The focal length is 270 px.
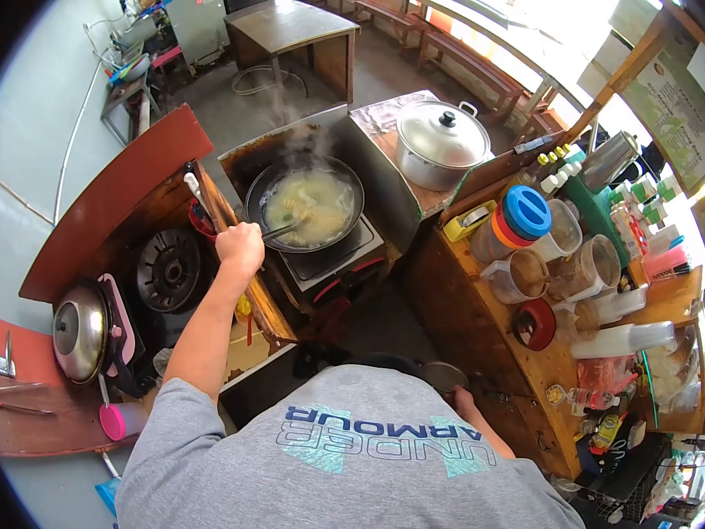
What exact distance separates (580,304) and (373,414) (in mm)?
820

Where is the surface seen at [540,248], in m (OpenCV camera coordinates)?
(0.517, -0.048, 0.618)

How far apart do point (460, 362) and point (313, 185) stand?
0.97 metres

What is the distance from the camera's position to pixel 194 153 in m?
0.62

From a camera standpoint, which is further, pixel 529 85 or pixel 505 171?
pixel 529 85

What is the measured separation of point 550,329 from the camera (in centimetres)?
64.0

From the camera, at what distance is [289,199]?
762 millimetres

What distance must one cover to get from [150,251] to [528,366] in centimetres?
121.0

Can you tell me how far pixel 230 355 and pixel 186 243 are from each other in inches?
14.24

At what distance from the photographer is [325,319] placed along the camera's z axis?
1093mm

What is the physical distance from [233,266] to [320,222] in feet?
1.14

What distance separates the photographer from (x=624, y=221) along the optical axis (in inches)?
20.80

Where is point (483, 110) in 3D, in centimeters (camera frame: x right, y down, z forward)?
(120.1, -147.2, 203.9)

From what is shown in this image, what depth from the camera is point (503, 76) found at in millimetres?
1716

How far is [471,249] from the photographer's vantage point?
75.9cm

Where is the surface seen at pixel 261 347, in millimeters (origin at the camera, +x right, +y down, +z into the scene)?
(-269, 239, 739)

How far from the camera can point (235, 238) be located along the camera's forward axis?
44.7cm

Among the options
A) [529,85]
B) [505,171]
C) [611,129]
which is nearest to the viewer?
[505,171]

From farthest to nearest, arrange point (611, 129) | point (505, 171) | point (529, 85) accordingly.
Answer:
point (529, 85)
point (611, 129)
point (505, 171)

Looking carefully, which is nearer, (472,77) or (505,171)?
(505,171)

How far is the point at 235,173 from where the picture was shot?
2.250ft

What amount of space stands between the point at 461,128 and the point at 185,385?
966mm
